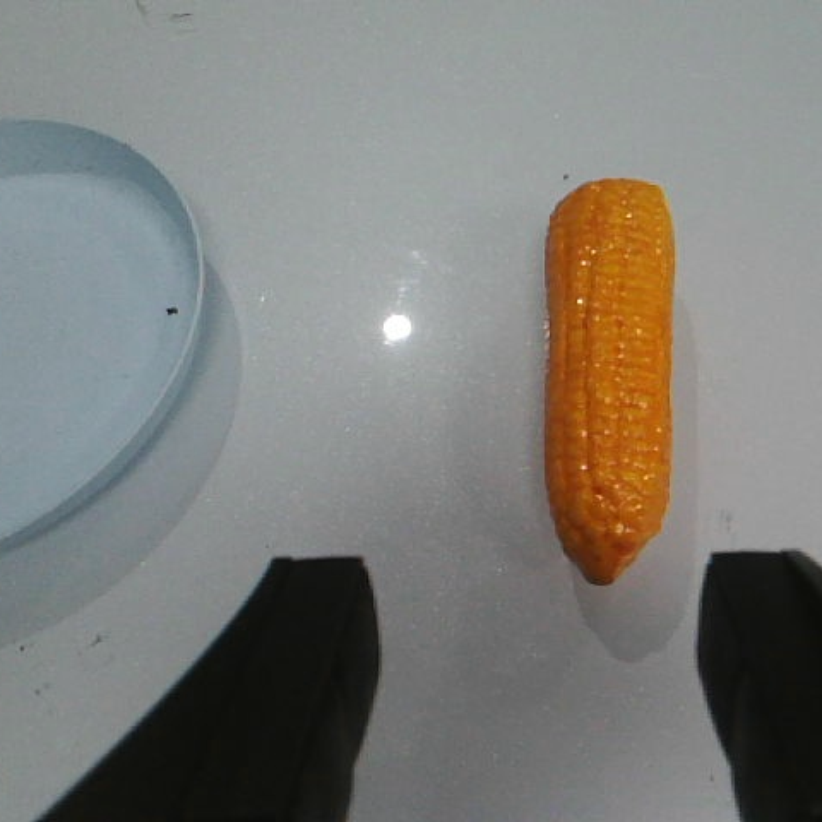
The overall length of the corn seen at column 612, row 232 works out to 131 mm.
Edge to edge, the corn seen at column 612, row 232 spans 36 mm.
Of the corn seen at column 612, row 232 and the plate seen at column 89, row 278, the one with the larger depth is the plate.
